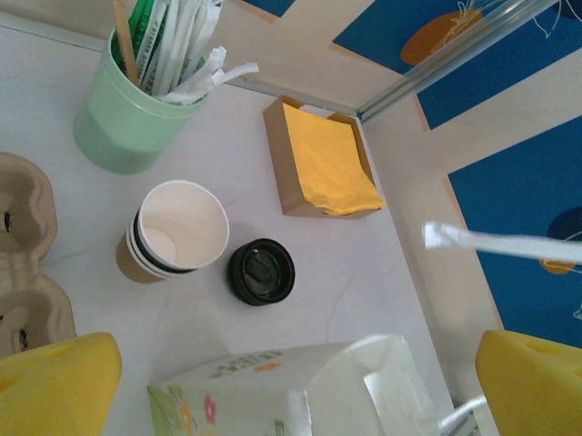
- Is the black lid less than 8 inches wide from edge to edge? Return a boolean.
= true
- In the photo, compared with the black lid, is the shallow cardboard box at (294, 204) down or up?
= up
